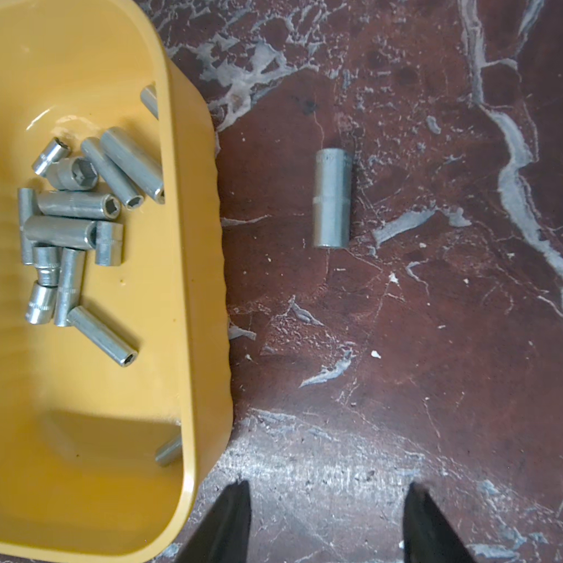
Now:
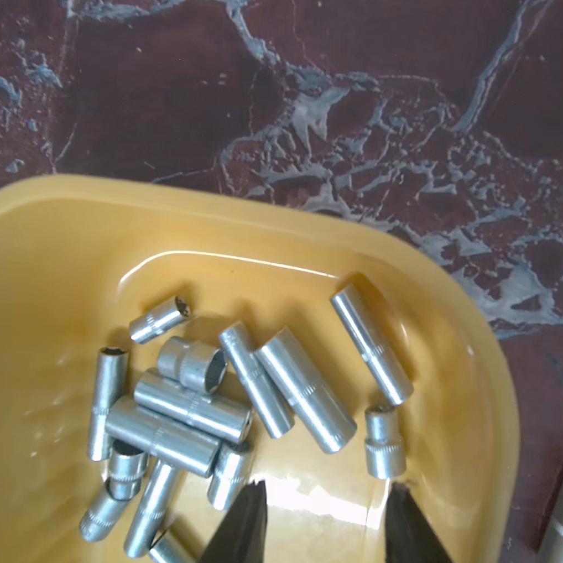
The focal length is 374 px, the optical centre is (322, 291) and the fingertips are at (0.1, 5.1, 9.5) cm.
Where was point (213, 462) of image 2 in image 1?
[92, 234]
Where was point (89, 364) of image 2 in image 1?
[14, 202]
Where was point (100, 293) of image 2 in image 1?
[11, 148]
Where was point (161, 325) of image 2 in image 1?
[52, 158]
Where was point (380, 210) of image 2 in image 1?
[169, 41]
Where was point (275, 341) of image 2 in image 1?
[108, 133]
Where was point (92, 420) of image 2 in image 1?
[21, 238]
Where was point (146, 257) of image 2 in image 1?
[36, 117]
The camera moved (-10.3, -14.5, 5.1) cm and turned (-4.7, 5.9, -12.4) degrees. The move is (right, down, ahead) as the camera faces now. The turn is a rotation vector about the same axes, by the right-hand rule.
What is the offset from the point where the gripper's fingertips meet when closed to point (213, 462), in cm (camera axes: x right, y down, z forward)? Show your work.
Same point in image 1: (92, 234)
Lens distortion: small
Without the rotation = (92, 234) rotated by (4.7, -5.9, 12.4) degrees = (53, 140)
Parallax in y = 140 - 462 = -322 px
Pixels from centre = 140 - 291 = -151 px
Depth = (focal length × move down - pixels from centre × move ahead) / parallax = (374 × (-14.5) - (-151) × 5.1) / (-322) = (-5423 - (-770.1)) / (-322) = -4652.9 / (-322) = 14.4 cm
Right of the camera ≈ -4.2 cm
Down from the camera ≈ 6.2 cm
Offset = (right, down, depth) - fingertips = (-4.2, 6.2, 14.4) - (0.1, 5.1, 9.5) = (-4.3, 1.1, 4.9) cm
Between the fingers? no
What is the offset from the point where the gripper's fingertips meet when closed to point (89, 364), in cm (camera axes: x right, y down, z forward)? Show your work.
Same point in image 1: (14, 202)
Lens distortion: small
Without the rotation = (14, 202) rotated by (4.7, -5.9, 12.4) degrees = (-34, 81)
Parallax in y = 81 - 364 = -283 px
Pixels from centre = 81 - 291 = -210 px
Depth = (focal length × move down - pixels from centre × move ahead) / parallax = (374 × (-14.5) - (-210) × 5.1) / (-283) = (-5423 - (-1071)) / (-283) = -4352 / (-283) = 15.4 cm
Right of the camera ≈ -9.6 cm
Down from the camera ≈ 2.8 cm
Offset = (right, down, depth) - fingertips = (-9.6, 2.8, 15.4) - (0.1, 5.1, 9.5) = (-9.7, -2.3, 5.9) cm
Between the fingers? no
